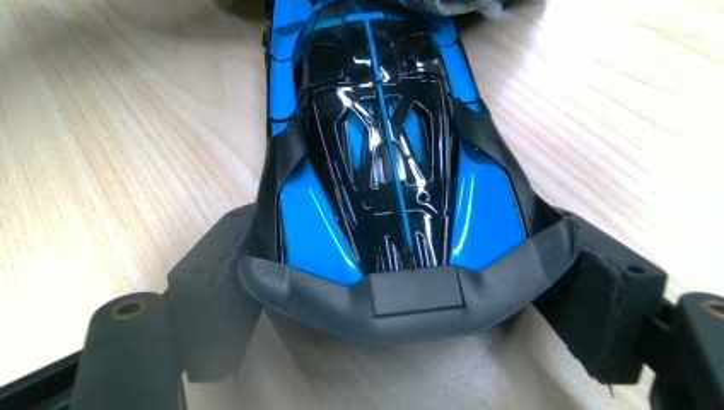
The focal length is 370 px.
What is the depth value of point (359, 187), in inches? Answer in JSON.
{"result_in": 3.4}
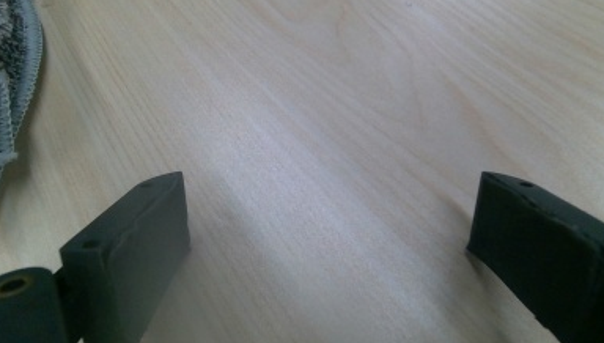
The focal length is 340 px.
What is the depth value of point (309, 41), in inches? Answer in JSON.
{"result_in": 5.5}
